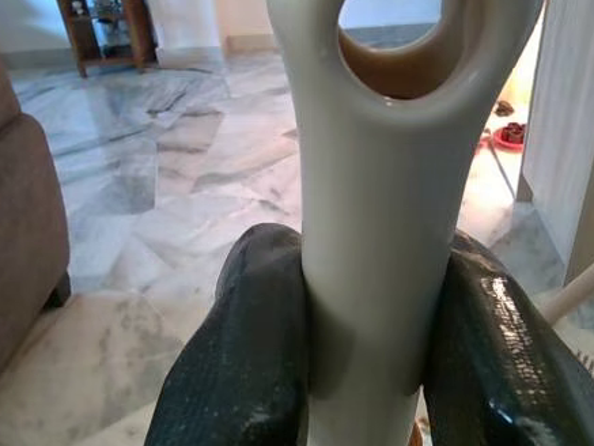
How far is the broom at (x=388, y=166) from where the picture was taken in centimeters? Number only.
6.3

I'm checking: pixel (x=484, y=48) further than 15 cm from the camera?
No.

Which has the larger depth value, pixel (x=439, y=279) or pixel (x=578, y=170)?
pixel (x=578, y=170)

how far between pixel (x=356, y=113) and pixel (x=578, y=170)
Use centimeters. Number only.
116.7

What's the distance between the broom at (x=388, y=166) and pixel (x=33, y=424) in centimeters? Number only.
116.9

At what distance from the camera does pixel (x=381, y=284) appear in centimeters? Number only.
7.2

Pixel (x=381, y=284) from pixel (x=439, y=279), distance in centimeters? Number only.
0.9

